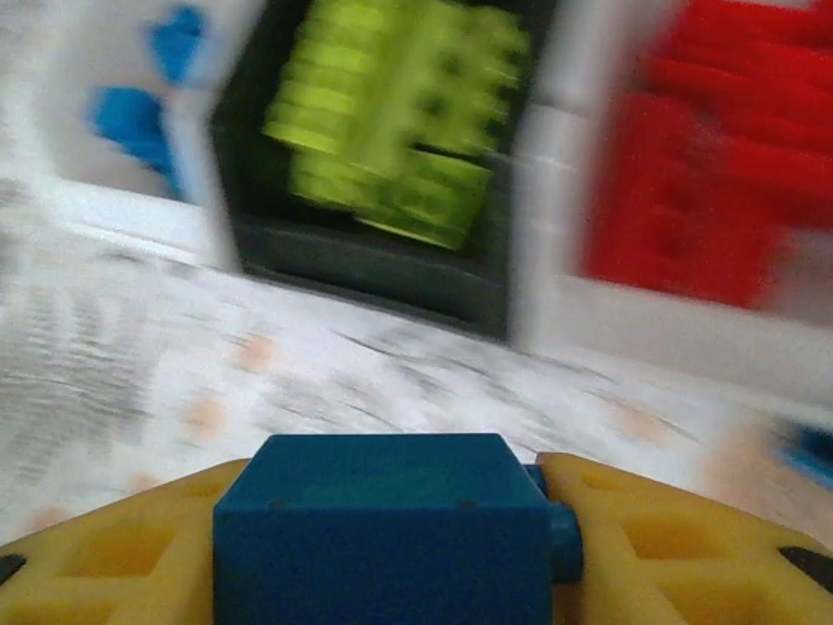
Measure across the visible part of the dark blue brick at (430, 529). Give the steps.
True span ~ 4.0 cm
Edge pixels: (213, 529), (550, 529)
Span in the image = 550 - 213 = 337 px
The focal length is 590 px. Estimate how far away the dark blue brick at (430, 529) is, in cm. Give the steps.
Depth = focal length * true span / span in the image = 590 * 4.0 / 337 = 7.0 cm
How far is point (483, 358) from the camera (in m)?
0.217
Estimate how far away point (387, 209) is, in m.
0.220
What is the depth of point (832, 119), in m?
0.155
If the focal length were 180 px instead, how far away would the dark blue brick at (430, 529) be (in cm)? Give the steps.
Depth = focal length * true span / span in the image = 180 * 4.0 / 337 = 2.1 cm
